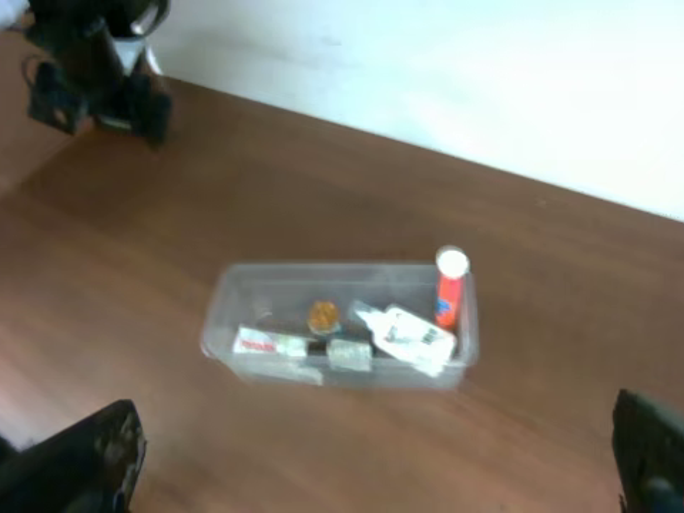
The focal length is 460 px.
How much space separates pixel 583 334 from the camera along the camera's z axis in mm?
596

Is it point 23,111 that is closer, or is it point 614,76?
point 614,76

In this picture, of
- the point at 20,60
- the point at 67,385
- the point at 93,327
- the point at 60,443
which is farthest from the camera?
the point at 20,60

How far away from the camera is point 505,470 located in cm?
51.2

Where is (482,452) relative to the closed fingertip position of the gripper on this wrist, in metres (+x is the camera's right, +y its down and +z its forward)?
(0.159, 0.192, 0.432)

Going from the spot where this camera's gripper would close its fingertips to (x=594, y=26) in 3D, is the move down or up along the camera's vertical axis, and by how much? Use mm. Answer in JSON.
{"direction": "up", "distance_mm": 325}

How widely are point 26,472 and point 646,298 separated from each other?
2.360 feet

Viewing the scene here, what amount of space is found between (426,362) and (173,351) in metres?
0.359

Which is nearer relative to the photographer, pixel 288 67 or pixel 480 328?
pixel 480 328

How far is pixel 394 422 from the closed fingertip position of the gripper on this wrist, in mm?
498

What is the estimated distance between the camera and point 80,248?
80.1 cm

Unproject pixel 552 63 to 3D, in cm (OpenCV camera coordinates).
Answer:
(29.3, -26.9, 62.7)

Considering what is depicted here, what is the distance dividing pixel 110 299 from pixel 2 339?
0.164m

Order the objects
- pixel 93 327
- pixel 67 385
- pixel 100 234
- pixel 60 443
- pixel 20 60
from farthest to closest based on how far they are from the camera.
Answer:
pixel 20 60, pixel 100 234, pixel 93 327, pixel 67 385, pixel 60 443

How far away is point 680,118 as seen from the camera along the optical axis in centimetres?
59.0

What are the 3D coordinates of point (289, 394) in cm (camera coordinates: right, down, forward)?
(-6.6, 17.7, 59.9)

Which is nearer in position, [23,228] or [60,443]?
[60,443]

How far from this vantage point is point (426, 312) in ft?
1.937

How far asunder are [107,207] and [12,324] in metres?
0.248

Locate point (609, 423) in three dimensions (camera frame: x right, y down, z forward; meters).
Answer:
(0.313, 0.196, 0.526)

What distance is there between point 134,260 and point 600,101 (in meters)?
0.750

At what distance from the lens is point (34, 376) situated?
0.662 meters

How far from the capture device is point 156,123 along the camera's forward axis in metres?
0.533

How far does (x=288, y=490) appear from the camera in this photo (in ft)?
1.736

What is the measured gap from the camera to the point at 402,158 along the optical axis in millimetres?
845

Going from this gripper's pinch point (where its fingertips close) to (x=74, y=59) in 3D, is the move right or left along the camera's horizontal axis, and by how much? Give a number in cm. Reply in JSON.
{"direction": "left", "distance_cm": 24.8}

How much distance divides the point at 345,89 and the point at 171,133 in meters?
0.381
